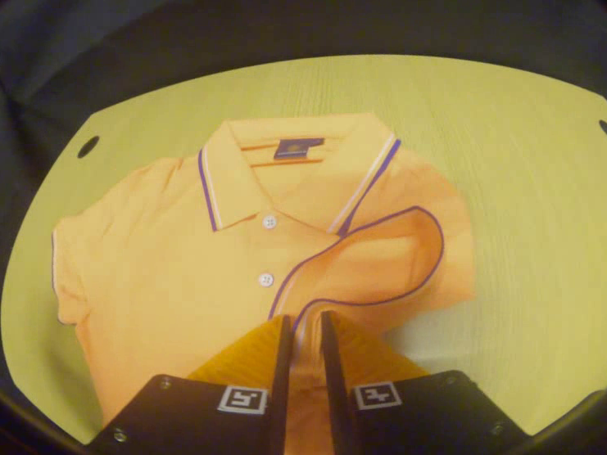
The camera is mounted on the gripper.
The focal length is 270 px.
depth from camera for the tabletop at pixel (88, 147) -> 33.5 cm
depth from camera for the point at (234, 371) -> 9.0 cm
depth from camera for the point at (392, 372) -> 8.5 cm
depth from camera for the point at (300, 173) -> 21.0 cm
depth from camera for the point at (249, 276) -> 17.2 cm
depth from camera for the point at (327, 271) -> 16.7 cm
